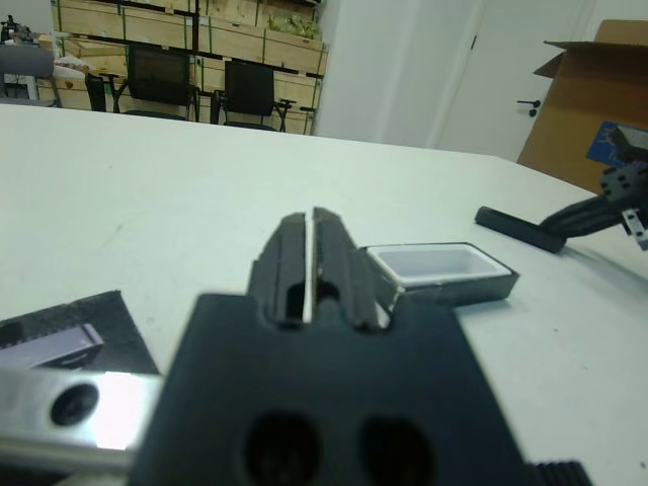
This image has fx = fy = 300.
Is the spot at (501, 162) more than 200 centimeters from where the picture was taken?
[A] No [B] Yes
A
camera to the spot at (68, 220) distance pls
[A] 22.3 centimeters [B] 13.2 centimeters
A
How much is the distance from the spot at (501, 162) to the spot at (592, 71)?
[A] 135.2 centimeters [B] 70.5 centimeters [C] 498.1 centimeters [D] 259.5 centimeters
A
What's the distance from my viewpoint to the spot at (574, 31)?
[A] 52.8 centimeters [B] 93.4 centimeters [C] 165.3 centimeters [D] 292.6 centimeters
C
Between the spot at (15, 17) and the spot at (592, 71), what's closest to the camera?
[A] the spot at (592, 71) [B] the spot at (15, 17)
A
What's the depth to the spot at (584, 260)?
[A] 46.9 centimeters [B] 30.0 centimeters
B
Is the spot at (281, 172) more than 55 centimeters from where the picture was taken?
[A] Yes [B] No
B
